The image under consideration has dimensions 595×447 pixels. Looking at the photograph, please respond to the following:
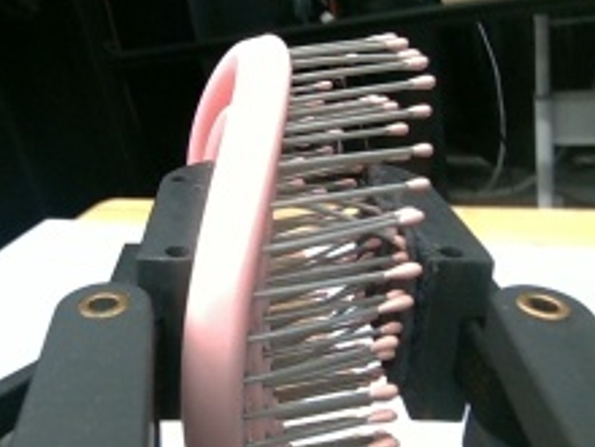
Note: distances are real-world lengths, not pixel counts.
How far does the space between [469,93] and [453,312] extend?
71.27 inches

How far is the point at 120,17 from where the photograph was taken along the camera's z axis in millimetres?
1501

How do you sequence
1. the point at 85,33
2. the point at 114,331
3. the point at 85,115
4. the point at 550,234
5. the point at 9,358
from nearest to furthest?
the point at 114,331 < the point at 9,358 < the point at 550,234 < the point at 85,33 < the point at 85,115

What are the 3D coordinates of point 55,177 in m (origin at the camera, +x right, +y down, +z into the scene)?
(-0.653, -0.123, 1.524)

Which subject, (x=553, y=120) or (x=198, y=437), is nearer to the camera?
(x=198, y=437)

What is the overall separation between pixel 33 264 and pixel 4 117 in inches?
37.29

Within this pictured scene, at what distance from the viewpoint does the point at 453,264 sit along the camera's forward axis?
8.2 centimetres

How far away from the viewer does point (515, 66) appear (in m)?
1.673

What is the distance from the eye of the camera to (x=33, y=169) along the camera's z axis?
1461mm

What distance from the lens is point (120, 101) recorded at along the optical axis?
1569mm

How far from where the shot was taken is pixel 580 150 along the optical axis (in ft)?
6.708

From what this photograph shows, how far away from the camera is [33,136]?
1452 mm

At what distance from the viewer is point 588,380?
0.212 ft

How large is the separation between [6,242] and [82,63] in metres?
0.508

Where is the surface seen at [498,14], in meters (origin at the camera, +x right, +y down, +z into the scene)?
(0.358, -0.375, 1.073)

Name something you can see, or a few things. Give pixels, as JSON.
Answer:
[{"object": "bristles", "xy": [347, 280]}]

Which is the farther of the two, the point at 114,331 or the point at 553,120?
the point at 553,120

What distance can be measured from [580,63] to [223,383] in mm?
1768
